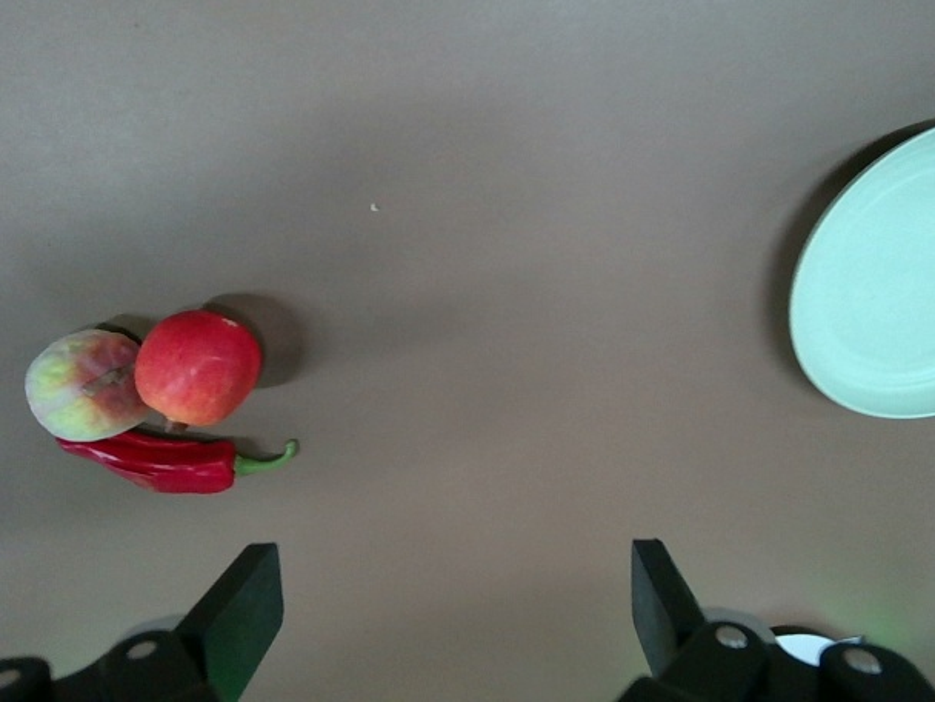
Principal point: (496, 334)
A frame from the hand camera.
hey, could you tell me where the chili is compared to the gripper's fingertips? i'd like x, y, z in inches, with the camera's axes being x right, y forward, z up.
(-9.8, 11.5, -1.5)
